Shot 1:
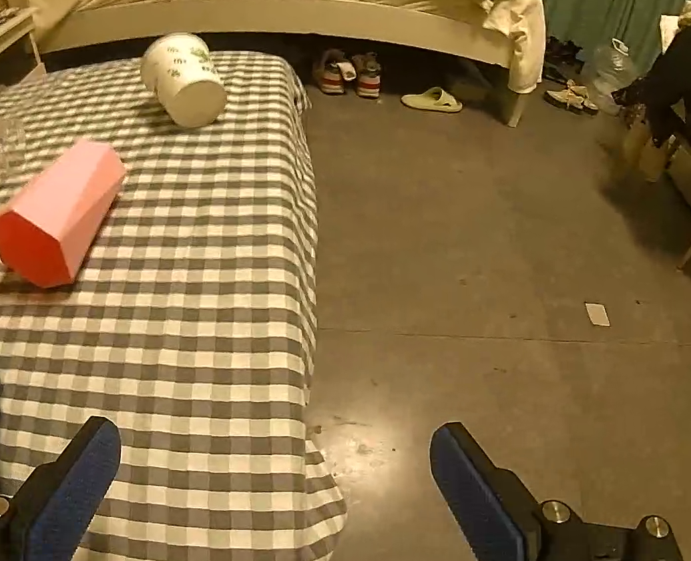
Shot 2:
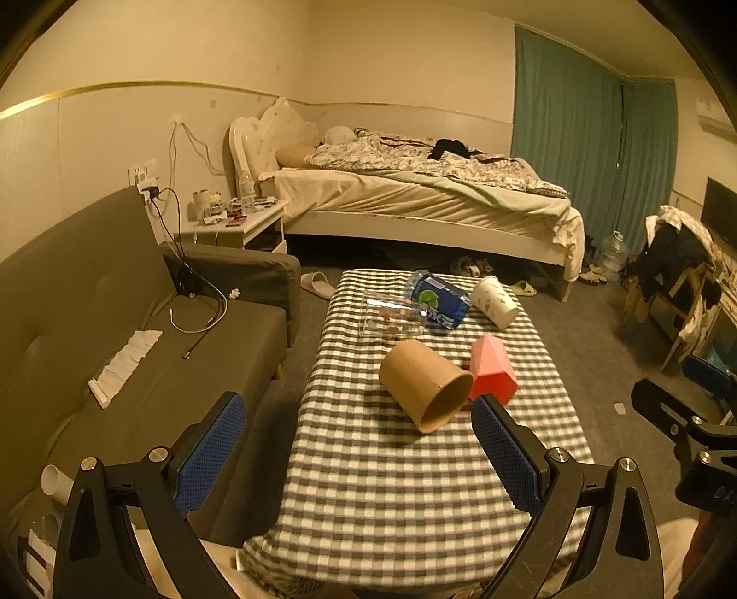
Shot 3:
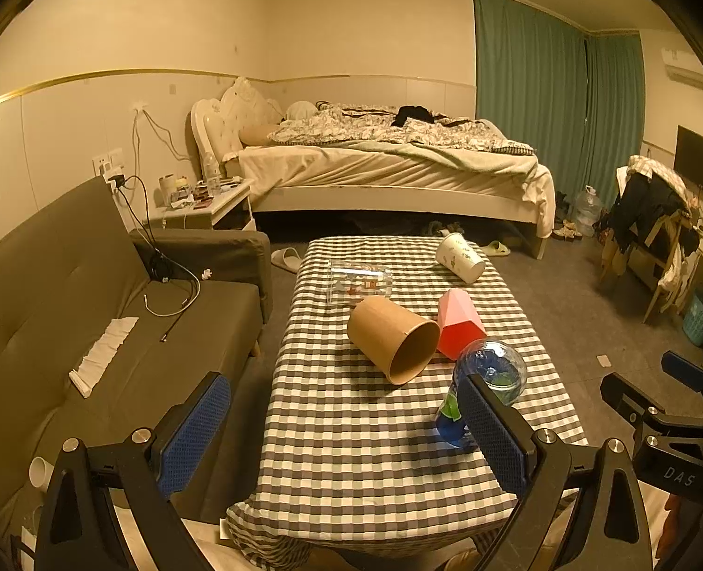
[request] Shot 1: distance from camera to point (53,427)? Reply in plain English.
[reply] It's 16.7 cm away.
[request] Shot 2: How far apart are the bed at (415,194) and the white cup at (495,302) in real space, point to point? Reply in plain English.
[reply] Approximately 109.3 cm.
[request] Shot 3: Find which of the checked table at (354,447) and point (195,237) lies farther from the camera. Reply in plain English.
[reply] It's point (195,237).
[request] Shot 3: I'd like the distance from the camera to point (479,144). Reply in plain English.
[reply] 137.8 cm.
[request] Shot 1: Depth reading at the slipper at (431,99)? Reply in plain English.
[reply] The depth is 145.9 cm.
